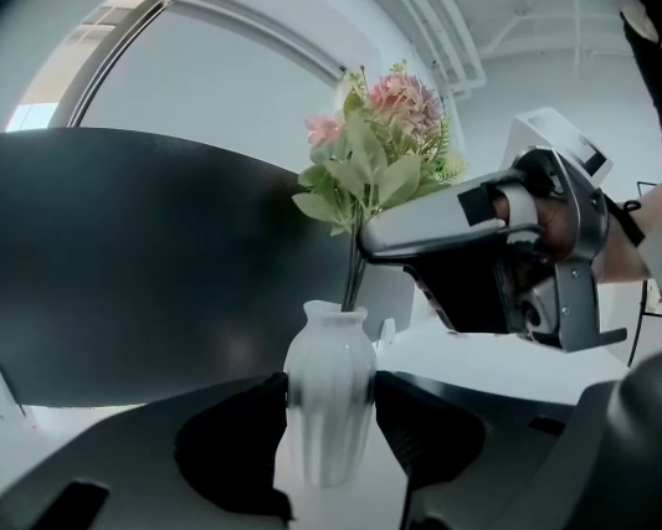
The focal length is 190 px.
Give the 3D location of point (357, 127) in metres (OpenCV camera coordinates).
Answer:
(0.016, -0.087, 0.105)

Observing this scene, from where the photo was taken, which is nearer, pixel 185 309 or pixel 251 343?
pixel 185 309

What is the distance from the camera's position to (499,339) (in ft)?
1.195

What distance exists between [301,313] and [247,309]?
0.204 feet

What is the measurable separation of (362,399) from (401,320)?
0.342 metres

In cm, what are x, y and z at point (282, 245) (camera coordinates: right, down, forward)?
(-4.9, -2.1, 18.7)

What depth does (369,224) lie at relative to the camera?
0.108m

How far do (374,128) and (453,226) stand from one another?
3.21 inches

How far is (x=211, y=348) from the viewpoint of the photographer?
138 millimetres

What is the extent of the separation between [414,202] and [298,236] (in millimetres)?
132

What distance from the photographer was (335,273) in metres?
0.239

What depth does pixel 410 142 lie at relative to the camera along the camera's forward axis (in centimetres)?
11.0

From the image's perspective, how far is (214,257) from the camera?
142mm

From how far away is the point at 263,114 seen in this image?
8.33 inches

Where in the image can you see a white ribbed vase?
[329, 395]

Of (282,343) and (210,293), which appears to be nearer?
(210,293)

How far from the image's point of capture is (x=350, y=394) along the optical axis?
7.9 centimetres

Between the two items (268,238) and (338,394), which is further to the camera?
(268,238)
